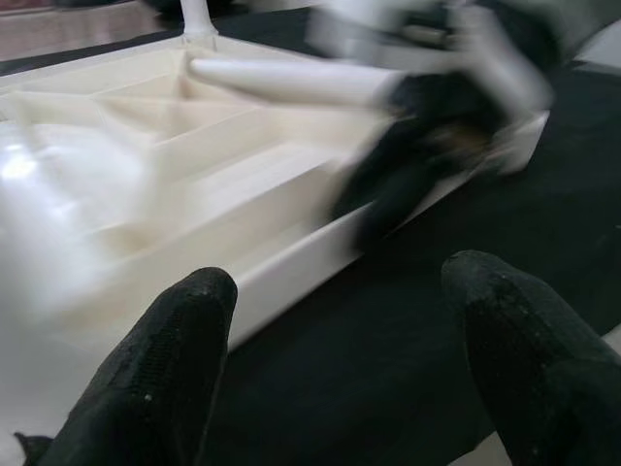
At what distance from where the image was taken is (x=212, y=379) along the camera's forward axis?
3.09 inches

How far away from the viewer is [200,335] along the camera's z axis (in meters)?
0.075

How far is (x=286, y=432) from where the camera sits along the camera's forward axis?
0.492 feet

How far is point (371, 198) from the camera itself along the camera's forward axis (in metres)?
0.191

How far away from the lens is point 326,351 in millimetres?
176

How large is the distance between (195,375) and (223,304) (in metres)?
0.019

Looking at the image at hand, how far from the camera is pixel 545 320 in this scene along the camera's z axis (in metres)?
0.065

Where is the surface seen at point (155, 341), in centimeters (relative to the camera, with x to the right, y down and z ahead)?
(-2.7, 1.8, 6.6)

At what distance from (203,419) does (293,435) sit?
9.0 cm

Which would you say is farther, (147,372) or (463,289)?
(463,289)

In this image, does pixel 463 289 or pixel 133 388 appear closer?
pixel 133 388

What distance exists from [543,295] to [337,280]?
0.417ft

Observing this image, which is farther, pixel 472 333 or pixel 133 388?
pixel 472 333

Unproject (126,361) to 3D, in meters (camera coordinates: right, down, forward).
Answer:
(-0.030, 0.020, 0.062)

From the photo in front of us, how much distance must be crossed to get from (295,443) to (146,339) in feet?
0.343

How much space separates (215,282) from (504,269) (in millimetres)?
61

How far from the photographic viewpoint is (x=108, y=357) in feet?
0.211

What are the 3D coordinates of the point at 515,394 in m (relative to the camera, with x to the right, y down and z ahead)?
(0.034, 0.028, 0.067)

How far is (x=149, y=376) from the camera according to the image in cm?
6.0

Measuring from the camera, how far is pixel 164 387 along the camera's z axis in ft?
0.198
